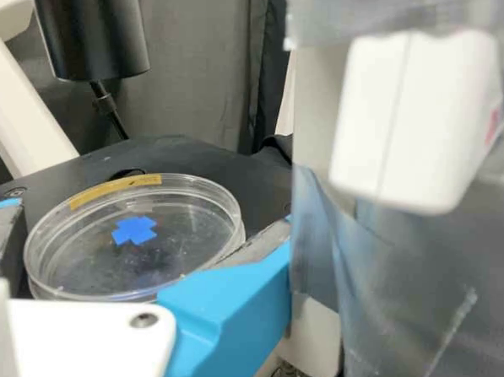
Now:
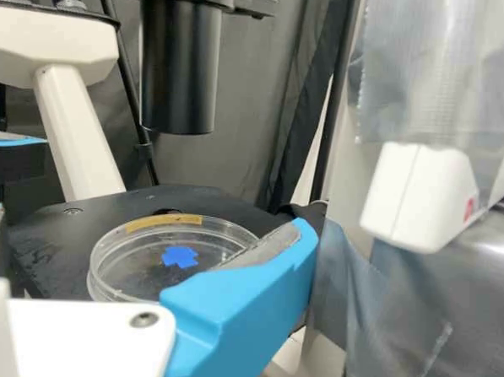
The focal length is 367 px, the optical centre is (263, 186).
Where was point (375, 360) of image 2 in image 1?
[377, 335]
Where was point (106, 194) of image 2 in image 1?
[56, 163]
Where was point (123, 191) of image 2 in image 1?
[76, 156]
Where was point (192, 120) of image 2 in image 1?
[117, 58]
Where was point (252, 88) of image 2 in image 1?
[211, 13]
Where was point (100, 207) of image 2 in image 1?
[47, 181]
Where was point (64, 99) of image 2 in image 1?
out of view
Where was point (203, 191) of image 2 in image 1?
[166, 142]
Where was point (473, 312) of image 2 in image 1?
out of view
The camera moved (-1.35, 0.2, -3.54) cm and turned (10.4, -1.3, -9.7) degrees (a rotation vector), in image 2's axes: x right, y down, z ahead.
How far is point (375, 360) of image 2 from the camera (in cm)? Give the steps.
Same point in image 1: (377, 335)
Lens distortion: small
Corrected for the turn = (377, 335) rotated by (-10.4, 1.3, 9.7) degrees = (363, 442)
Parallax in y = 442 - 360 = 82 px
Pixels from centre = 442 - 186 = 256 px
Depth = (focal length × move down - pixels from centre × move ahead) / parallax = (367 × 0.2 - 256 × (-3.54)) / 82 = (73.4 - (-906.24)) / 82 = 979.64 / 82 = 11.9 cm
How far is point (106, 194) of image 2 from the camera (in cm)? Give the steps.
Same point in image 1: (56, 163)
Lens distortion: small
Corrected for the turn = (56, 163) rotated by (-10.4, 1.3, 9.7) degrees = (69, 196)
Parallax in x = 69 - 106 = -37 px
Pixels from centre = 69 - 263 = -194 px
Depth = (focal length × move right - pixels from centre × move ahead) / parallax = (367 × (-1.35) - (-194) × (-3.54)) / (-37) = (-495.45 - 686.76) / (-37) = -1182.21 / (-37) = 32.0 cm
